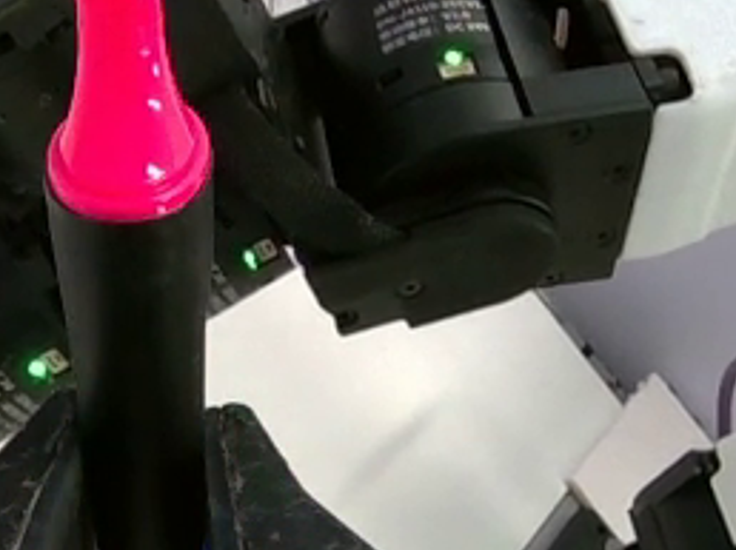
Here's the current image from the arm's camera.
Input: Determine whether the spot at pixel [392, 337] is positioned farther from the camera than the spot at pixel [611, 49]. (yes/no)
Output: yes
Input: In this picture, how far from the camera is the spot at pixel [409, 525] in meters? Round it. Tell me briefly.
Output: Somewhere near 0.56 m.
Input: what is distance of the spot at pixel [677, 494] to the camera
Use meters. Round it. Answer in a sentence.
Output: That's 0.51 m.
